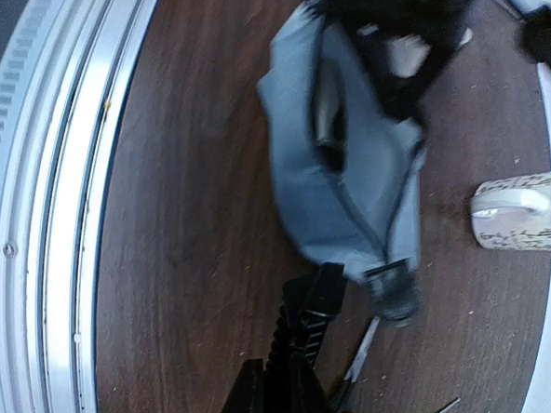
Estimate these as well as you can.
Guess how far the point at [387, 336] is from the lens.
approx. 28.8 centimeters
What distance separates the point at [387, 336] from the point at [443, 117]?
approx. 25.9 centimeters
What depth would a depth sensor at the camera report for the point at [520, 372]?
approx. 39.5 centimeters
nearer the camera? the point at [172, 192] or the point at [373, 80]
the point at [373, 80]
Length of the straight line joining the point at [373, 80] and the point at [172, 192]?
approx. 16.1 centimeters
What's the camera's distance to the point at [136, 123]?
approx. 22.3 centimeters
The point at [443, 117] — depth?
approx. 33.5 centimeters
